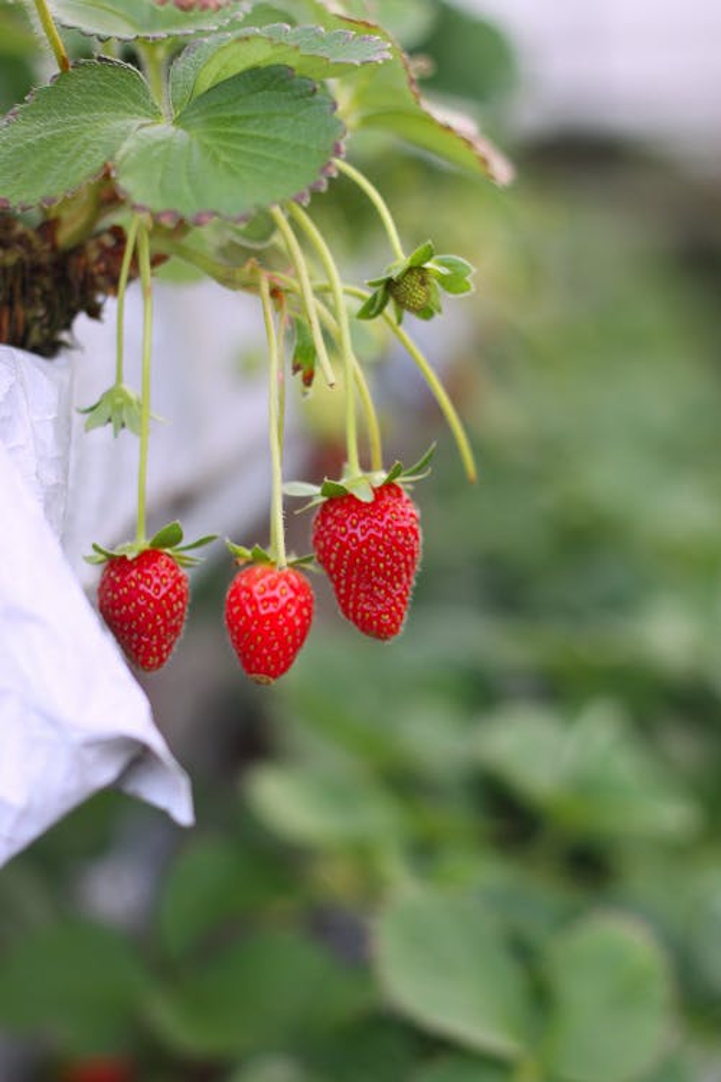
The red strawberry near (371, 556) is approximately 28 mm in width.
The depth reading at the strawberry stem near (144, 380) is 553 mm.
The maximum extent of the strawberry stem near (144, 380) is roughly 87 mm.
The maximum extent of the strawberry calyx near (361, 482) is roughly 40 mm.
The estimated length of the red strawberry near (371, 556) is 41 mm.
